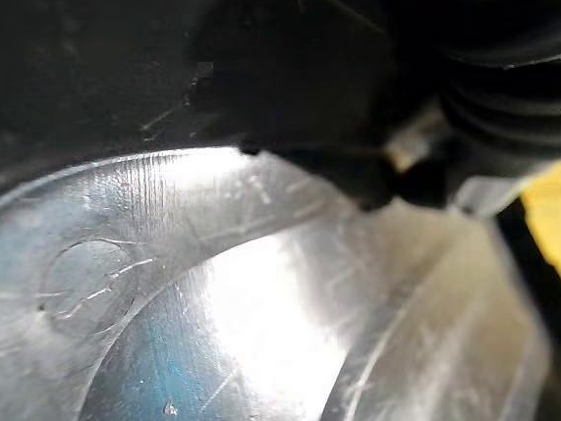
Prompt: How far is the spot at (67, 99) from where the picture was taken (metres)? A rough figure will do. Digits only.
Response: 0.05

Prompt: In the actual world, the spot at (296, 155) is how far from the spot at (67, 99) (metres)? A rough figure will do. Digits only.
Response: 0.06

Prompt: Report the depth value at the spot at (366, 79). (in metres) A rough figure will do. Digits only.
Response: 0.07

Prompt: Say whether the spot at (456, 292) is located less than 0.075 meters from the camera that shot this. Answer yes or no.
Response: No

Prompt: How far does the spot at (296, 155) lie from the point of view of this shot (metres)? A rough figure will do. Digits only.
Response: 0.10

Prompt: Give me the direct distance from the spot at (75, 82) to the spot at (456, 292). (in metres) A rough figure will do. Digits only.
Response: 0.15

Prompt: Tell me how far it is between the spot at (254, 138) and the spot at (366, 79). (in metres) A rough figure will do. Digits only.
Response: 0.04

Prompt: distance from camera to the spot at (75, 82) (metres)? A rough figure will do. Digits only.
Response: 0.06

